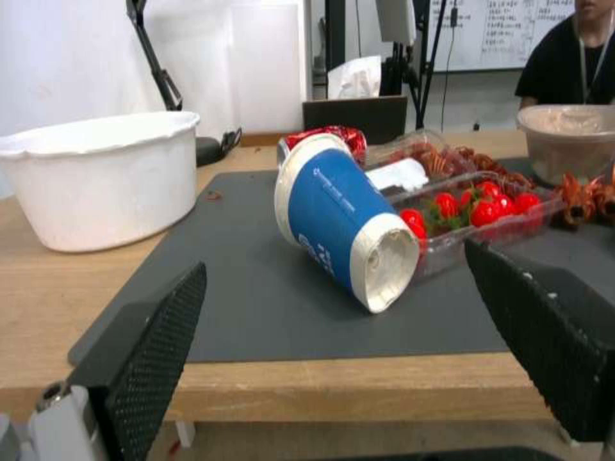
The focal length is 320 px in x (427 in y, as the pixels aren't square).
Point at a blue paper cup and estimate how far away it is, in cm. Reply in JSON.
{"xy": [332, 213], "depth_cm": 23.8}
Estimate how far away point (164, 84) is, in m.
0.622
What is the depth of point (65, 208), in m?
0.311
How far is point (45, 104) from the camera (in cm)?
77.1
